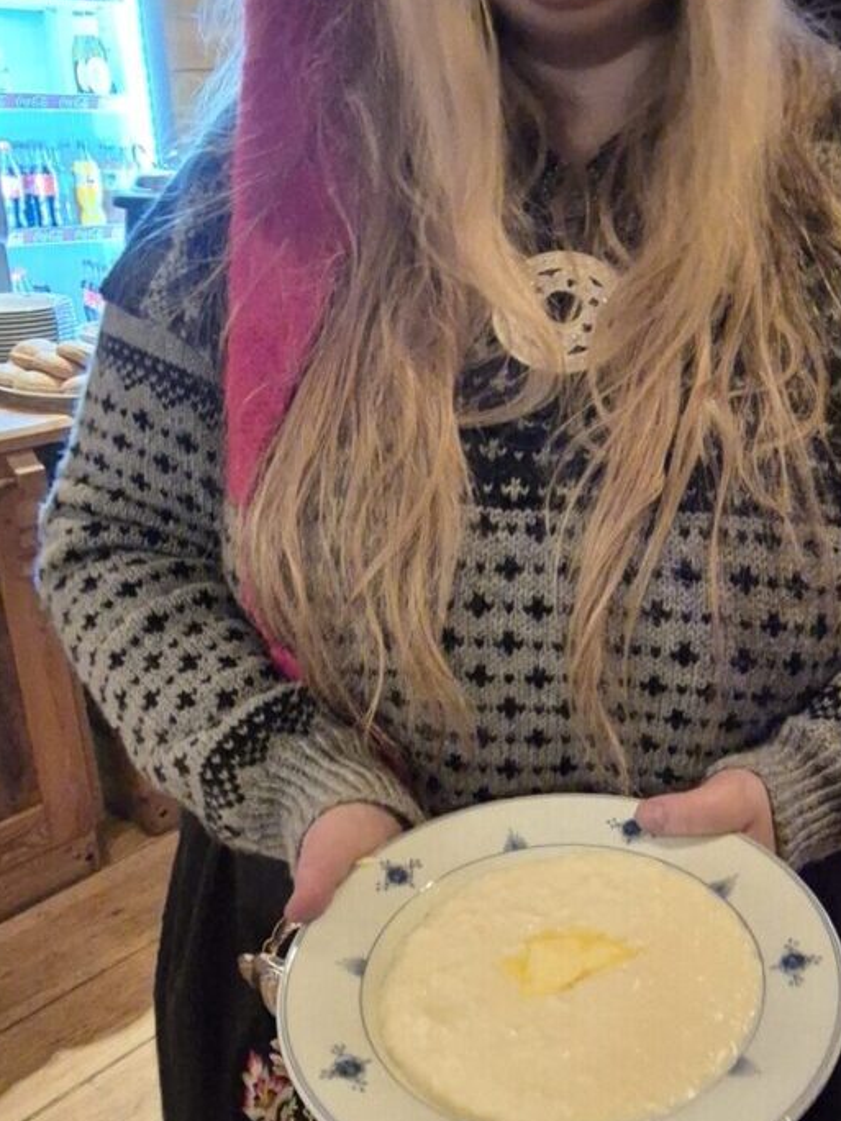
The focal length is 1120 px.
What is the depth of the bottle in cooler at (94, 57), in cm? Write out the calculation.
Opposite edges: (83, 17), (98, 98)
Real span ≈ 24.7 cm
Span in pixels = √((98 - 83)² + (98 - 17)²) = 82 px
Depth = focal length · real span / span in pixels = 1120 · 24.7 / 82 = 337.4 cm
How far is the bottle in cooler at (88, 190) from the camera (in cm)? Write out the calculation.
Opposite edges: (84, 153), (93, 226)
Real span ≈ 22.2 cm
Span in pixels = √((93 - 84)² + (226 - 153)²) = 74 px
Depth = focal length · real span / span in pixels = 1120 · 22.2 / 74 = 336.0 cm
